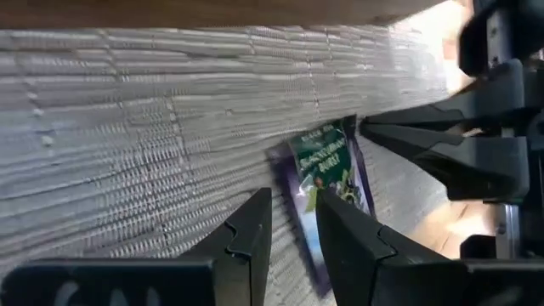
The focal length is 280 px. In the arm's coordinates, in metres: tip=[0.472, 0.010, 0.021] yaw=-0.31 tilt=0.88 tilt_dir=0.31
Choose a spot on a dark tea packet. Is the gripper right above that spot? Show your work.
Dark tea packet: pixel (318, 162)
Where the gripper would land: (289, 203)
Error right in the image ≈ 0.017 m
Error up in the image ≈ 0.018 m
Image right, in the arm's axes = (cos(yaw), sin(yaw)) = (cos(-0.31), sin(-0.31)) = (0.952, -0.305)
Image up, in the arm's axes = (-sin(yaw), cos(yaw)) = (0.305, 0.952)
Move = error right * image right + error up * image up = 0.017 * (0.952, -0.305) + 0.018 * (0.305, 0.952) = (0.022, 0.012) m
Goal = tip + move = (0.472, 0.010) + (0.022, 0.012) = (0.494, 0.022) m
Length of the move = sqrt(0.022^2 + 0.012^2) = 0.025 m
Lined up (within 0.02 m)? 0.025 >= 0.02, so no
